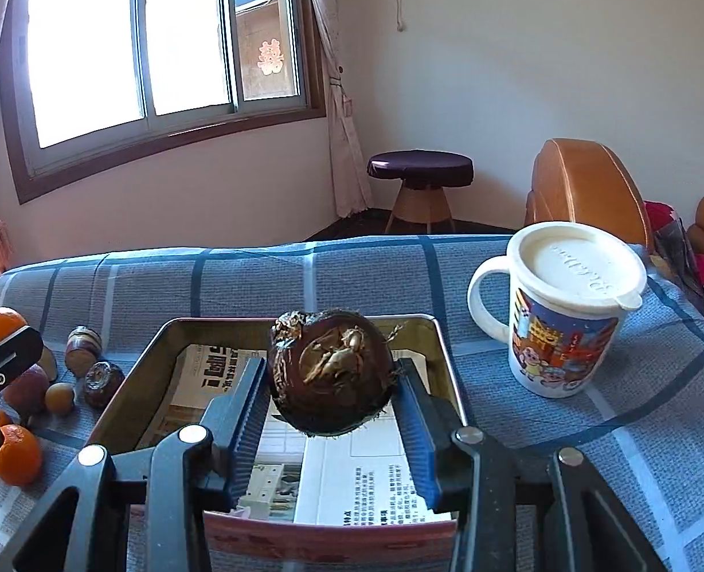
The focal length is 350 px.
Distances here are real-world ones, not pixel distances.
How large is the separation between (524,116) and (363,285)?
2.14 meters

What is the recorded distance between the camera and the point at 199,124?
1.39 metres

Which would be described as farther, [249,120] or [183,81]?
[249,120]

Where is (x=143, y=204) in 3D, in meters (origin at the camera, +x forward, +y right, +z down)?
(1.188, -0.821, -0.318)

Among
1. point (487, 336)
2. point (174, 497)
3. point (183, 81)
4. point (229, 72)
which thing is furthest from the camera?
point (229, 72)

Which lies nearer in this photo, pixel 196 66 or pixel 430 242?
pixel 430 242

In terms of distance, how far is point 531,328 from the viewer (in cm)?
19.8

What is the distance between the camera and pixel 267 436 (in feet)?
0.68

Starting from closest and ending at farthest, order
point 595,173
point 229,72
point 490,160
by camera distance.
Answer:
point 595,173
point 229,72
point 490,160

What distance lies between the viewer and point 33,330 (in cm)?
11.7

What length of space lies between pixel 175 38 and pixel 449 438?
1777 millimetres

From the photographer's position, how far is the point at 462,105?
1.97m

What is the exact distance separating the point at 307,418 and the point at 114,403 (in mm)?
147

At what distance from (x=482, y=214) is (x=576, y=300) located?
229.6cm

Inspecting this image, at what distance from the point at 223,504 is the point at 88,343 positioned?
27.2 cm

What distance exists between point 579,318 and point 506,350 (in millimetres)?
104

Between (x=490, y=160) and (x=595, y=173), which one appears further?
(x=490, y=160)

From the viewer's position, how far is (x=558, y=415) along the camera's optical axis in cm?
20.4

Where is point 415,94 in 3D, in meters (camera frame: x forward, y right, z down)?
(2.065, 0.439, -1.263)

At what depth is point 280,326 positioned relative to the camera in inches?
4.57

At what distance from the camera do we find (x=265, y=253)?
0.31 metres

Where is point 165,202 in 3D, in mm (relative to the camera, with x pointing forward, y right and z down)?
(1287, -768, -347)

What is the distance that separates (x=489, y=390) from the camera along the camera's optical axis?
0.23m
